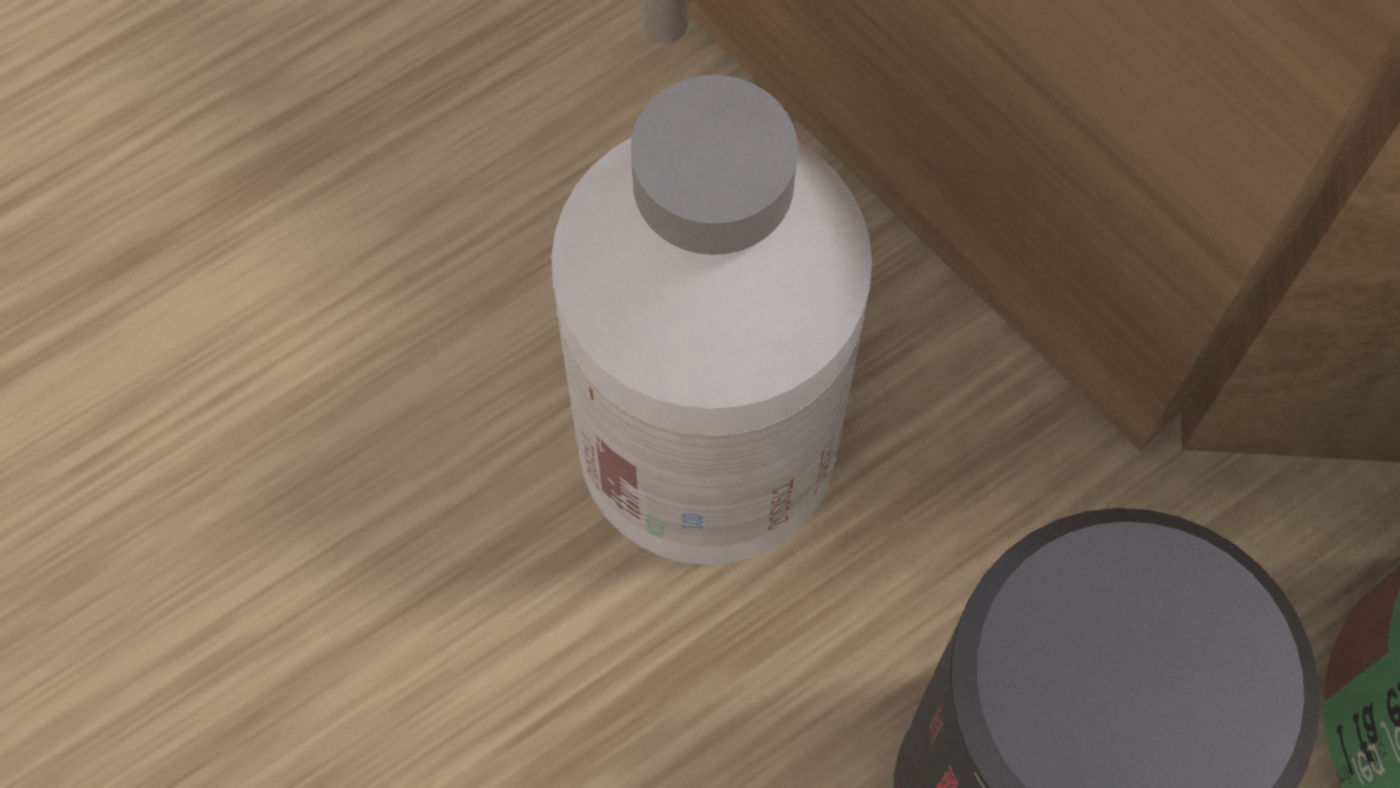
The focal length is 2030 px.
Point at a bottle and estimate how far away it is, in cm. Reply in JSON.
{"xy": [710, 322], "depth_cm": 38.4}
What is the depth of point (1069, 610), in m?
0.365
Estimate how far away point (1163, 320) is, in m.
0.447
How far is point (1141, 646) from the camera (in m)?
0.363
